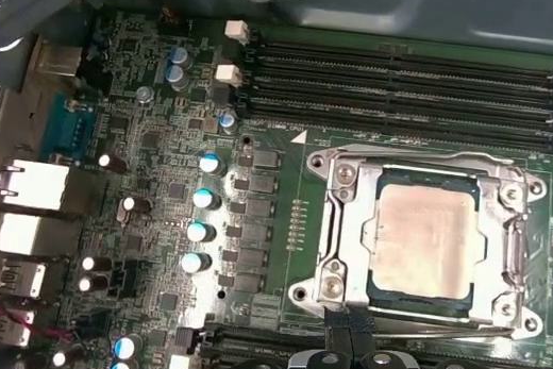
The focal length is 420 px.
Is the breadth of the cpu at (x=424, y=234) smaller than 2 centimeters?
No.

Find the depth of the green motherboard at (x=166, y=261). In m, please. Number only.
0.178

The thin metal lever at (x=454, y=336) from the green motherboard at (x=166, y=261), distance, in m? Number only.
0.123

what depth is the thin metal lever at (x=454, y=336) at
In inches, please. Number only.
6.6

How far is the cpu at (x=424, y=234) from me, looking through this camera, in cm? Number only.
17.1

